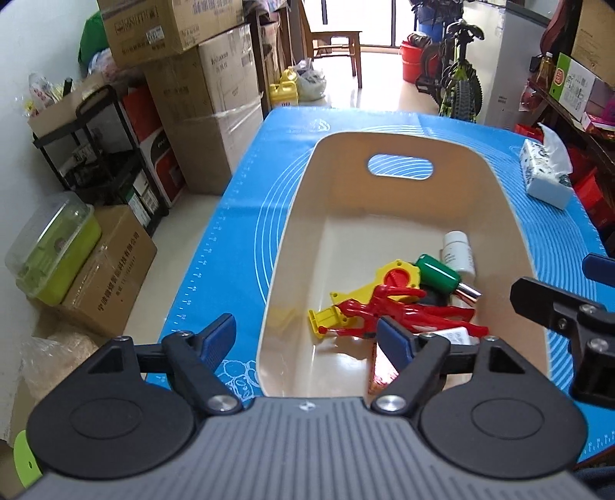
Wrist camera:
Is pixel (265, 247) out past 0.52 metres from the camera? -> No.
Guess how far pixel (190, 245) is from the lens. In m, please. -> About 0.983 metres.
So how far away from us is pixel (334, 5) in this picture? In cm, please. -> It's 210.8 centimetres away.
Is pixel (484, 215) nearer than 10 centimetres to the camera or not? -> No.
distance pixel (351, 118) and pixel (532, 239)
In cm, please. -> I get 42.3 centimetres.
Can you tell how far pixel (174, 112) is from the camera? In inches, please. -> Close to 32.9 inches.
